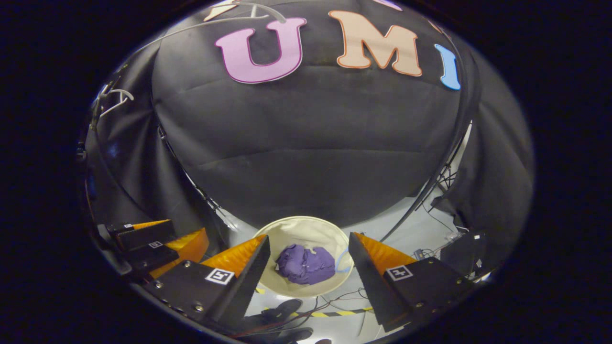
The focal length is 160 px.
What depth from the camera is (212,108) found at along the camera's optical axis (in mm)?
412

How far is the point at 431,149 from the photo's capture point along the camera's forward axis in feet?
1.81

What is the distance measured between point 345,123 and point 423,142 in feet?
1.29

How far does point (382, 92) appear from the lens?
398 mm

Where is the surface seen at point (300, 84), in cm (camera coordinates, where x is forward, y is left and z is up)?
(39.0, 2.4, 31.9)

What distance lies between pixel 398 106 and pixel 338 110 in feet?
0.77

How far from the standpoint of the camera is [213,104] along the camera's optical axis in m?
0.41

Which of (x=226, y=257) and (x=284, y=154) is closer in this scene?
(x=226, y=257)

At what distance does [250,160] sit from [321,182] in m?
0.32

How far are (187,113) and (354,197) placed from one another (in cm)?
86.4

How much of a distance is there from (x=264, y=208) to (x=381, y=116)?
72.4cm

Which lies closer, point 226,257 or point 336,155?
point 226,257

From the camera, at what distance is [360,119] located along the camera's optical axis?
47.5 cm

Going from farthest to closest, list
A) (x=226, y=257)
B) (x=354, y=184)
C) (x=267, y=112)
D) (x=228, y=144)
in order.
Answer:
(x=354, y=184), (x=228, y=144), (x=267, y=112), (x=226, y=257)

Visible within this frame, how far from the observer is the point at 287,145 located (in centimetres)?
53.6

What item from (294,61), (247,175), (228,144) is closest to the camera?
(294,61)

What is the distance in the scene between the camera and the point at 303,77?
1.226 feet

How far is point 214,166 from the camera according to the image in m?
0.55

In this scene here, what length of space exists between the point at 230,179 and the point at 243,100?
0.39 meters

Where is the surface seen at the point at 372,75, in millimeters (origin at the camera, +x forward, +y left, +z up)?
(357, -208, 367)

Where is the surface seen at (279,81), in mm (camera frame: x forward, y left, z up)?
(379, 87, 330)

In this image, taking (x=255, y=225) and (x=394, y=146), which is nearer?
(x=394, y=146)

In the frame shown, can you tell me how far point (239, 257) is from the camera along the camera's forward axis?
0.315 feet
